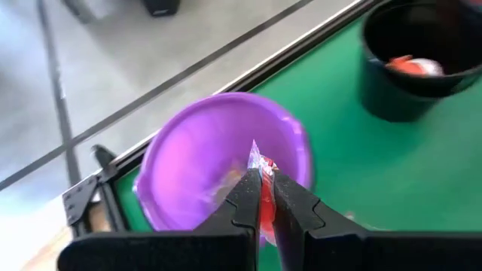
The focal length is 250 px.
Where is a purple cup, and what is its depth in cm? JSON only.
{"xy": [203, 141], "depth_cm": 31.3}
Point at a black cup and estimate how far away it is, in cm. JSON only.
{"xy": [427, 29], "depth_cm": 34.1}
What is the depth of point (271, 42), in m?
1.71
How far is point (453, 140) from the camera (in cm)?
33.5
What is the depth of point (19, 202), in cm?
147.5
